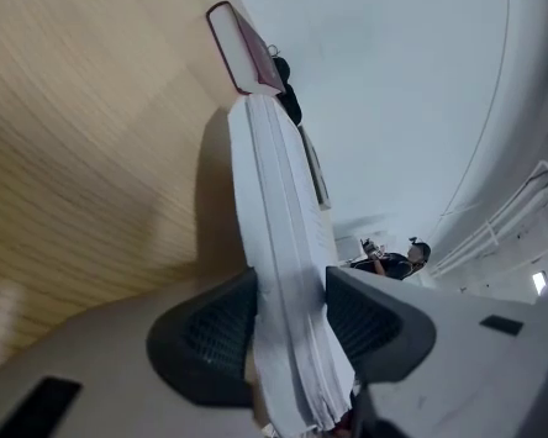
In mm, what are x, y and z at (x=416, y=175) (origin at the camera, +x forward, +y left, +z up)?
(1336, -1243, 330)

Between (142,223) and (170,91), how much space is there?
0.379 feet

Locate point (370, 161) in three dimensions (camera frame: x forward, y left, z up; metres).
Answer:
(1.184, -0.696, 0.398)

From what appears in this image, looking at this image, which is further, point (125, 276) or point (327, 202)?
point (327, 202)

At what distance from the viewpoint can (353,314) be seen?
77mm

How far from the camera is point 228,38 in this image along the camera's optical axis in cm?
19.9

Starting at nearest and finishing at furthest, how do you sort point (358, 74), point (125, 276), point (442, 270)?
point (125, 276), point (358, 74), point (442, 270)

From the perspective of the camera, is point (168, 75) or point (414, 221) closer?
point (168, 75)

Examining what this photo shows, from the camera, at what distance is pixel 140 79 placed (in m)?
0.098

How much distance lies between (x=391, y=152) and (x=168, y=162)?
4.576 ft

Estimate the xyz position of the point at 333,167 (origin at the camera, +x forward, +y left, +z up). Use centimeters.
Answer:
(124.8, -42.8, 36.3)

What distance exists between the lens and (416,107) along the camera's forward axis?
77.7cm

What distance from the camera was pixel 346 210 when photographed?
1808mm

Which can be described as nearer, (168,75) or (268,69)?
(168,75)

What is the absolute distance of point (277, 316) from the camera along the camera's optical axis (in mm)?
104

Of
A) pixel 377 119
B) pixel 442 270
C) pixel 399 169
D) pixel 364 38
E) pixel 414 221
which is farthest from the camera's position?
pixel 442 270

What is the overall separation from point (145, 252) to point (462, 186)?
104.48 inches

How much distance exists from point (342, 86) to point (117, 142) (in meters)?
0.965

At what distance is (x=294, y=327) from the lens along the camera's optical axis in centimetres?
10.2

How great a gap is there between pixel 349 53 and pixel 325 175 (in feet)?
2.818

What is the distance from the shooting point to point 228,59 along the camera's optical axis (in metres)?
0.218

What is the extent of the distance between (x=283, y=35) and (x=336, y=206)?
1.483 m

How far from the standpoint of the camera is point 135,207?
9.5 cm
